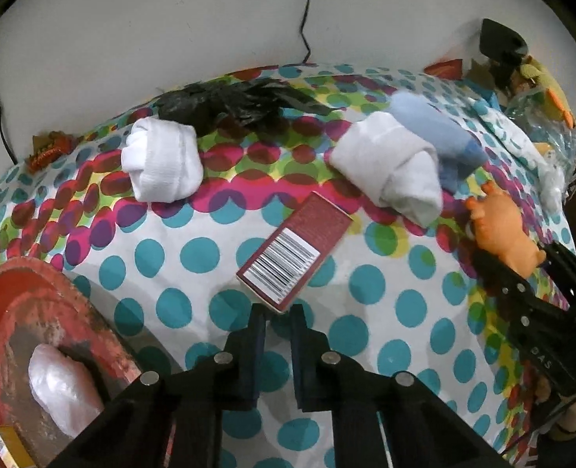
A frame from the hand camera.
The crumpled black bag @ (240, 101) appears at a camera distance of 14.1 centimetres.
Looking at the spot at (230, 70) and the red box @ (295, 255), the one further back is the spot at (230, 70).
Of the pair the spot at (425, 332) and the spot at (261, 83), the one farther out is the spot at (261, 83).
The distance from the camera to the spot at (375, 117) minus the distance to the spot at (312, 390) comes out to 7.7 centimetres.
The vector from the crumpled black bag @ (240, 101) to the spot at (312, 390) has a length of 16.1 centimetres.
